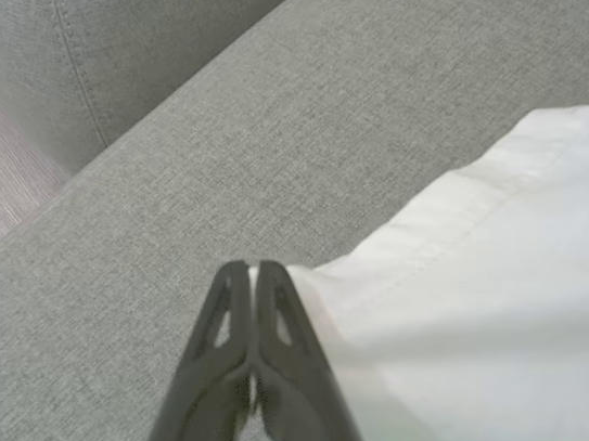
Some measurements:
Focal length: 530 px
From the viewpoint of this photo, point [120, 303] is 0.19 m away.
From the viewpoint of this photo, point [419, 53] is 0.22 m away.
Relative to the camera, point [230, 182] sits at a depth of 0.21 m.
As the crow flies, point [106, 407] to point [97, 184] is 0.10 m.
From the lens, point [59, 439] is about 0.17 m away.
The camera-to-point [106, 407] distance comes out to 0.18 m.
